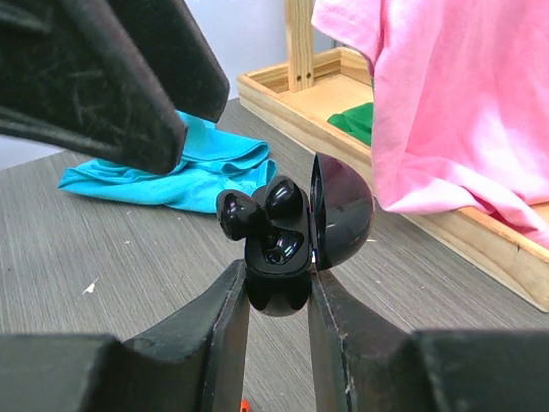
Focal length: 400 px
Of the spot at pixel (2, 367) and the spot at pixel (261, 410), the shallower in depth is the spot at pixel (2, 367).
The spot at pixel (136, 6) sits 4.6 inches from the camera.
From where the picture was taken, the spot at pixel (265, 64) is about 31.5 inches away.
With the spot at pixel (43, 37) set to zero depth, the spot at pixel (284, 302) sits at 1.5 inches.
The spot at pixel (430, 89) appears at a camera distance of 15.4 inches.
